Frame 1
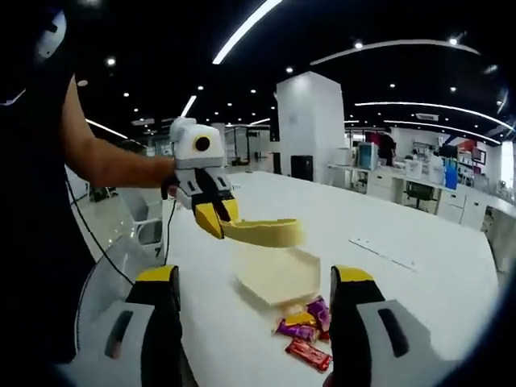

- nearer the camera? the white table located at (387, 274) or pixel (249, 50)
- That's the white table located at (387, 274).
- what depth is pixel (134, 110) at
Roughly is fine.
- Looks like 3.8 meters.
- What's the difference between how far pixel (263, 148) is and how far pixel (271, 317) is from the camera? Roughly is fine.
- Depth difference is 5.4 meters.
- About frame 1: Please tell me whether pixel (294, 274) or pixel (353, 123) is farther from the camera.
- Pixel (353, 123) sits farther back.
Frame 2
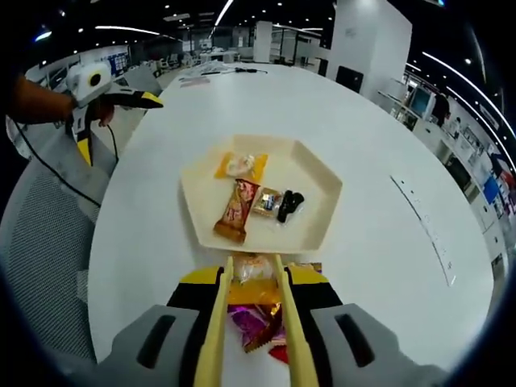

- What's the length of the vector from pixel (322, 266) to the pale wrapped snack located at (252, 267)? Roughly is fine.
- They're about 0.1 meters apart.
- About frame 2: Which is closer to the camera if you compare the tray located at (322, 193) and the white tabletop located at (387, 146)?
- The closer one is the tray.
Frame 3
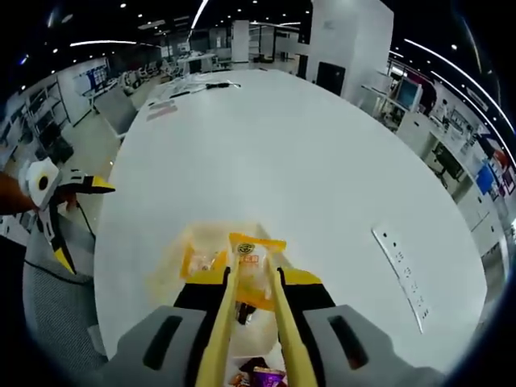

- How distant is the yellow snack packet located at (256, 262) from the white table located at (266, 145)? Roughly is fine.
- About 0.4 meters, straight-line.
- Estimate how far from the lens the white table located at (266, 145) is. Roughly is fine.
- Estimated at 0.5 meters.
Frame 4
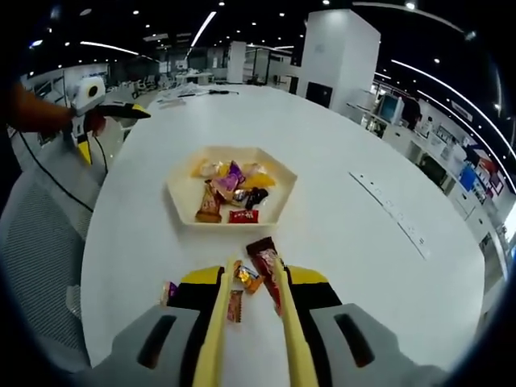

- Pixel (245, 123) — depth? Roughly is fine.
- I'd estimate 0.6 meters.
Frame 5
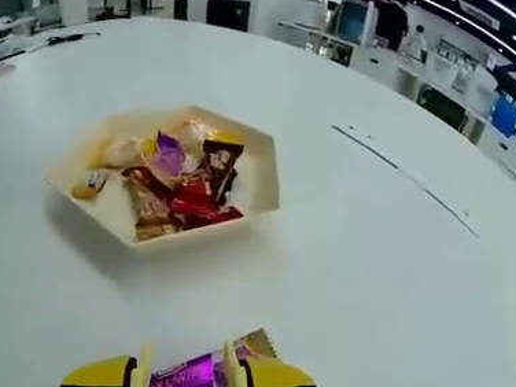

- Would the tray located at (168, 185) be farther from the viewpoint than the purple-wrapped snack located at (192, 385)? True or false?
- True
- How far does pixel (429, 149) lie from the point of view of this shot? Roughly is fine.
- Approximately 0.5 meters.
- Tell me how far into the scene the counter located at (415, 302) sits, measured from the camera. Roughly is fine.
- Approximately 0.2 meters.
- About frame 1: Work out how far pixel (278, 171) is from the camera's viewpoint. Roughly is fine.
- I'd estimate 4.0 meters.
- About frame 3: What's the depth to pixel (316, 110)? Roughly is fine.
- 0.7 meters or so.
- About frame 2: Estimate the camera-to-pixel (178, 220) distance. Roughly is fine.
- That's 0.2 meters.
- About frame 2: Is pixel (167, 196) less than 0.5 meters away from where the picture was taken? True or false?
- True
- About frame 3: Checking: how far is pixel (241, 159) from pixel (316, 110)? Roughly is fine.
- About 0.5 meters apart.
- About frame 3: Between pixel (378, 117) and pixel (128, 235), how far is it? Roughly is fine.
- It's about 3.6 meters.
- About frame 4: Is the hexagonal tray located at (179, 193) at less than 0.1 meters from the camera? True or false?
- False
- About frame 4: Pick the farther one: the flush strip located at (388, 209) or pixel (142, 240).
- The flush strip located at (388, 209), by depth.
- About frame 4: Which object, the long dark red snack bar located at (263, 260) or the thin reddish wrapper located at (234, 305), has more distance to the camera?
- The long dark red snack bar is further.
